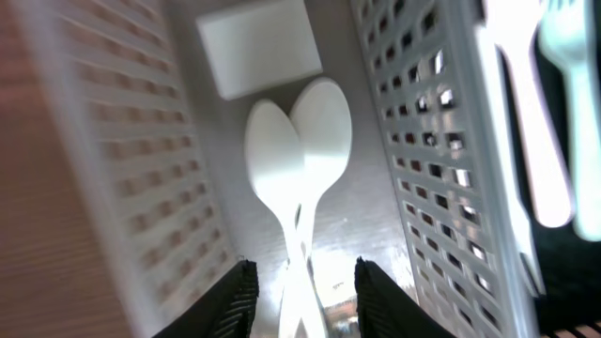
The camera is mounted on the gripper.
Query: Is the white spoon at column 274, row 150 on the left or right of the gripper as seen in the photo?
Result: Left, no doubt.
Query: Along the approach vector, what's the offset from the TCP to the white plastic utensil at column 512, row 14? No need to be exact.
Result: Around 12 cm forward.
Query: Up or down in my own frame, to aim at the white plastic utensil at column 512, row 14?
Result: It has to go up to point at the white plastic utensil at column 512, row 14.
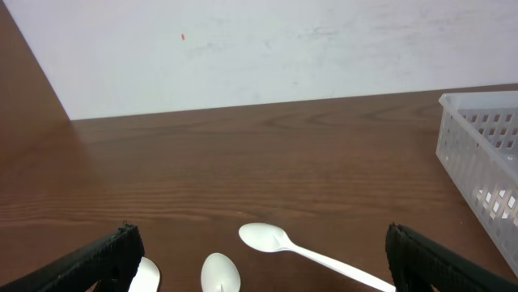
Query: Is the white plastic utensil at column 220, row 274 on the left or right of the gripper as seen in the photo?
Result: Left, no doubt.
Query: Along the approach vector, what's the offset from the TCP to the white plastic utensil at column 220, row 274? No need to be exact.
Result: Around 11 cm forward.
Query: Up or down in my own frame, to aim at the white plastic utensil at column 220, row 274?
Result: It has to go down to point at the white plastic utensil at column 220, row 274.
